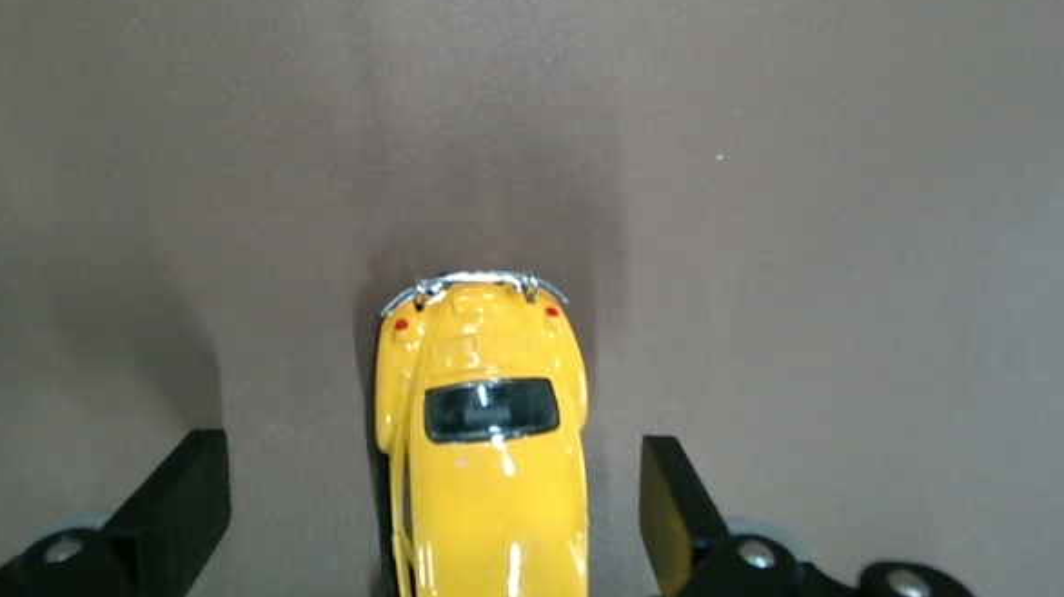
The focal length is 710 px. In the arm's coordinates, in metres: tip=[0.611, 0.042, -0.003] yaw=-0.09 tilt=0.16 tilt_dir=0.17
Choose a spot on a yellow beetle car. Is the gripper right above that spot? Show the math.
Yellow beetle car: pixel (483, 483)
Where the gripper would land: (441, 450)
Offset right in the picture: about 0.005 m
Offset up in the picture: about 0.008 m, after correcting for the viewing angle (in raw pixels, the point is below the landing spot)
Picture right, in the arm's axes = (cos(yaw), sin(yaw)) = (cos(-0.09), sin(-0.09)) = (0.996, -0.090)
Picture up, in the arm's axes = (-sin(yaw), cos(yaw)) = (0.090, 0.996)
Move = offset right * picture right + offset up * picture up = 0.005 * (0.996, -0.090) + 0.008 * (0.090, 0.996) = (0.006, 0.008) m
Target = tip + move = (0.611, 0.042) + (0.006, 0.008) = (0.617, 0.050) m
Length of the move = sqrt(0.006^2 + 0.008^2) = 0.010 m
Lined up (within 0.02 m)? 0.010 < 0.02, so yes
